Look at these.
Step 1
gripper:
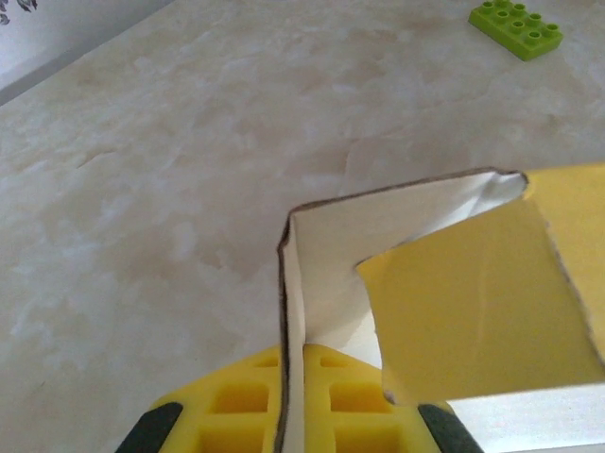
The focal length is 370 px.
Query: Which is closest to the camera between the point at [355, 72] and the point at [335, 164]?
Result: the point at [335, 164]
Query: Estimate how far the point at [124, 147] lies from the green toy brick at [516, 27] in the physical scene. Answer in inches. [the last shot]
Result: approx. 12in
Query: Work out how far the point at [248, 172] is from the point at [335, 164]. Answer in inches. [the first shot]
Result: approx. 2in
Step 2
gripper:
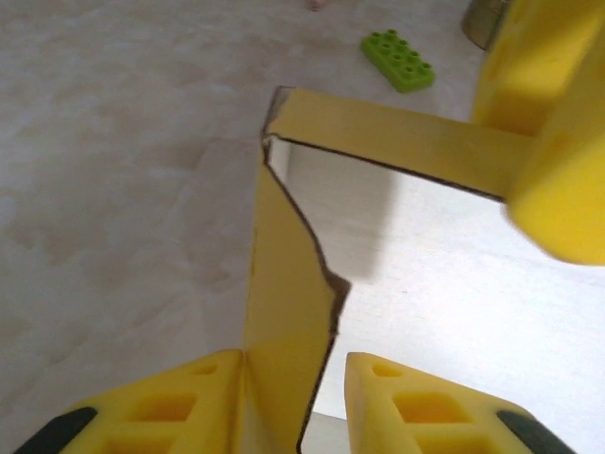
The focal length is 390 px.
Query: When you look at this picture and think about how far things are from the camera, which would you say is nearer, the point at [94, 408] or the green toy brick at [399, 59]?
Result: the point at [94, 408]
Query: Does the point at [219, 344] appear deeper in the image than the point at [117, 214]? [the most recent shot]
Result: no
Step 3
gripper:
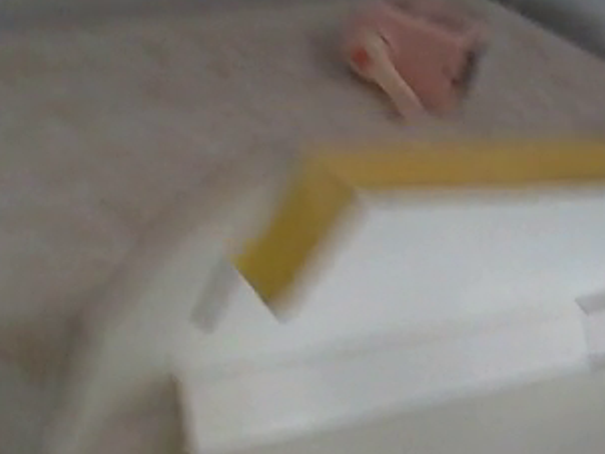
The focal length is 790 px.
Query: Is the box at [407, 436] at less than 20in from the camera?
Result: yes
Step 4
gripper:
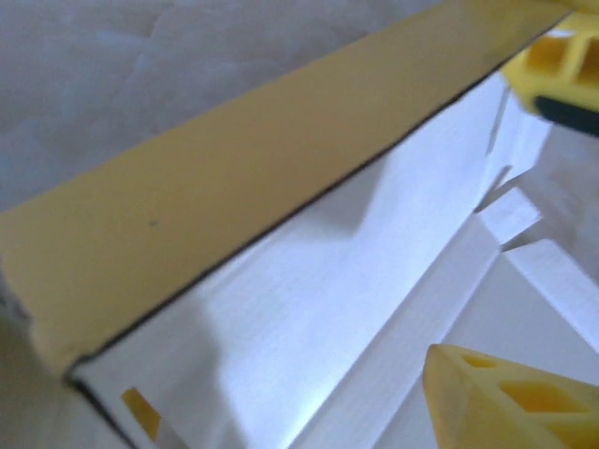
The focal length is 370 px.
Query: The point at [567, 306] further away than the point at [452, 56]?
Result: yes
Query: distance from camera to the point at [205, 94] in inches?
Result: approx. 8in
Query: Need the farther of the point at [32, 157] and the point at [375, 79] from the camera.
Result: the point at [32, 157]
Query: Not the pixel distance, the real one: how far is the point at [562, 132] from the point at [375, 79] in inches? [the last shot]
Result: approx. 11in
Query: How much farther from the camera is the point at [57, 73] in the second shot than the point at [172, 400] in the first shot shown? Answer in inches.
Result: 8in
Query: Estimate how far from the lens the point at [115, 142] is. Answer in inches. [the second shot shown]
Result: approx. 9in
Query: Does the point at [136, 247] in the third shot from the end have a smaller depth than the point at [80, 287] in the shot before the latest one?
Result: yes
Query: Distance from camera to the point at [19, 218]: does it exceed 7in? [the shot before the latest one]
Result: yes
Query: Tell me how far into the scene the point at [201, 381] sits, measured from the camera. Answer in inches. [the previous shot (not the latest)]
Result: approx. 11in
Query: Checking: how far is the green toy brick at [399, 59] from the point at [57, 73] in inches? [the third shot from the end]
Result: approx. 10in
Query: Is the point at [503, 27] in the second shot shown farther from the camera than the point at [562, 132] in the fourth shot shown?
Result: no
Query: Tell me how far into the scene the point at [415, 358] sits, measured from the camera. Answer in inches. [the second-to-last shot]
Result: approx. 13in
